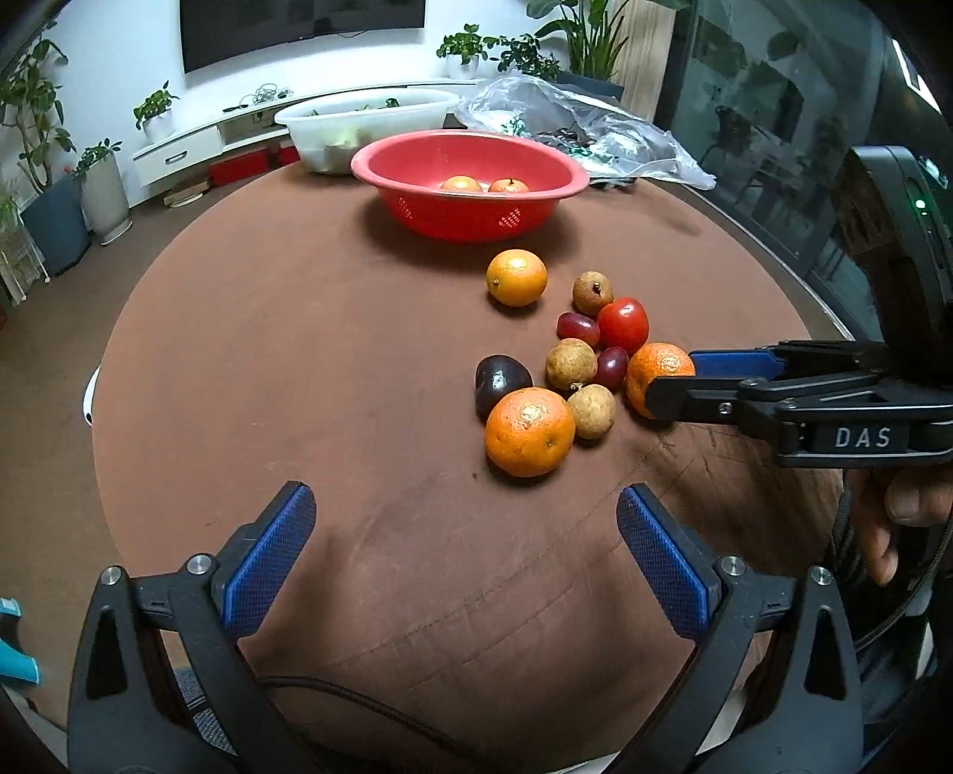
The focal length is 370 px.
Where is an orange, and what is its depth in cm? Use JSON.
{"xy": [530, 428], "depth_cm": 13.7}
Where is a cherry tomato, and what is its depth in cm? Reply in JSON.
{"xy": [623, 321], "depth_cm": 18.9}
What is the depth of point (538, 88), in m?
0.36
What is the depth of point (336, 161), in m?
0.34
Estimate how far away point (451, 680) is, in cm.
10.1
